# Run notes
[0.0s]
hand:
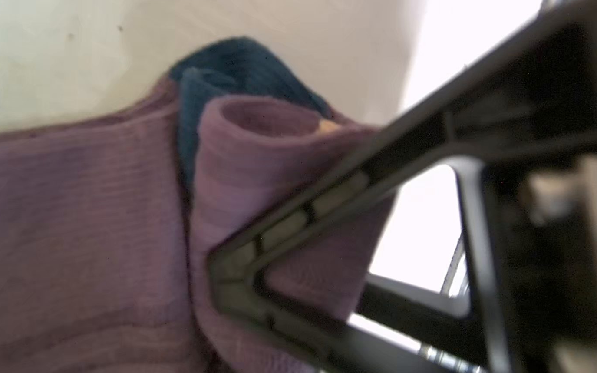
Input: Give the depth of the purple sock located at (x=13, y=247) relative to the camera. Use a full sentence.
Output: Measured from the camera, the purple sock located at (x=13, y=247) is 0.061 m away.
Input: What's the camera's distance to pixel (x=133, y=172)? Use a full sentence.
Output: The z-distance from the camera to pixel (x=133, y=172) is 0.069 m.
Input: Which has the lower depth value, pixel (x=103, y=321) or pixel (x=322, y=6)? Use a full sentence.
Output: Weighing pixel (x=103, y=321) against pixel (x=322, y=6) for camera distance, the nearer is pixel (x=103, y=321).
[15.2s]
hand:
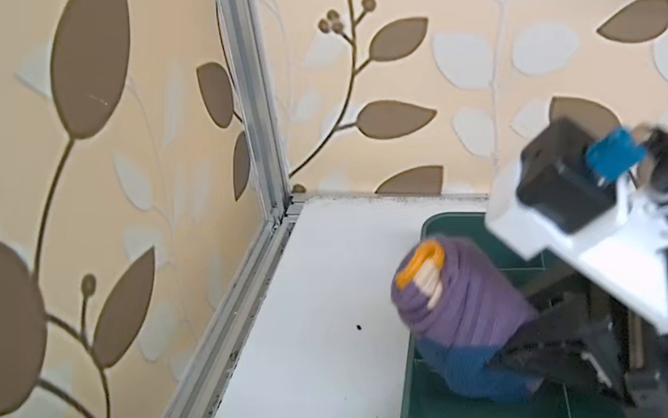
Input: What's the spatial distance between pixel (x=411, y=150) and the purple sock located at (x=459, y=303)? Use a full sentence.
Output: The 3D distance between pixel (x=411, y=150) and the purple sock located at (x=459, y=303) comes to 0.499 m.
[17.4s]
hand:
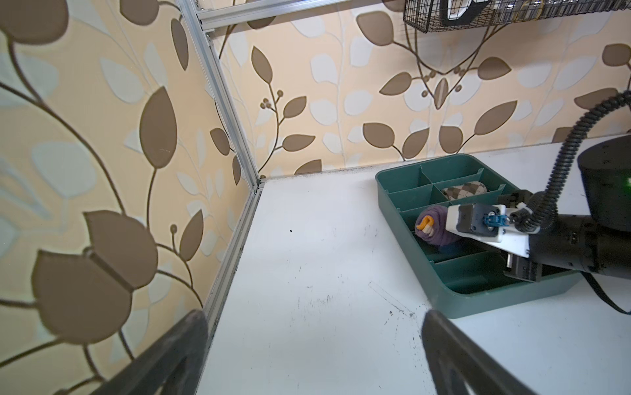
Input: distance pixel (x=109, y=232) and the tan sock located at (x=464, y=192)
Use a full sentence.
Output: distance from pixel (x=109, y=232) to the tan sock located at (x=464, y=192) is roughly 0.627 m
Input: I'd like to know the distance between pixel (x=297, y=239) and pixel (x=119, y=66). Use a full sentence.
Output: Taking depth into account, pixel (x=297, y=239) and pixel (x=119, y=66) are 0.424 m apart.
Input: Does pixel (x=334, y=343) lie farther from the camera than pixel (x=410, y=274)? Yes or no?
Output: no
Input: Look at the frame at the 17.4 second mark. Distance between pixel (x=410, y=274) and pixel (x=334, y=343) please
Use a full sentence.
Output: A string stretched from pixel (x=410, y=274) to pixel (x=334, y=343) would measure 0.183 m.
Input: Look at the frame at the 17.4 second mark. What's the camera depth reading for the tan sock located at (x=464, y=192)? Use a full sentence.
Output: Relative to the camera, the tan sock located at (x=464, y=192) sits at a depth of 0.470 m.
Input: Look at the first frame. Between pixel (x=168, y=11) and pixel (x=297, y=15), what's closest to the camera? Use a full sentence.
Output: Depth-wise, of pixel (x=168, y=11) and pixel (x=297, y=15), the nearer is pixel (x=168, y=11).
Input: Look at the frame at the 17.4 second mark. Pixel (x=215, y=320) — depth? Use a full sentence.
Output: The distance between the lens and pixel (x=215, y=320) is 0.424 m.
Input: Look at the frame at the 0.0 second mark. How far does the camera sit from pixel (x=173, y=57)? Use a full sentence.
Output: The estimated depth of pixel (x=173, y=57) from the camera is 0.075 m.
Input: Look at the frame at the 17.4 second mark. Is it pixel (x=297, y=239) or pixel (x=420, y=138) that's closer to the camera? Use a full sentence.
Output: Comparing pixel (x=297, y=239) with pixel (x=420, y=138), the nearer to the camera is pixel (x=297, y=239).
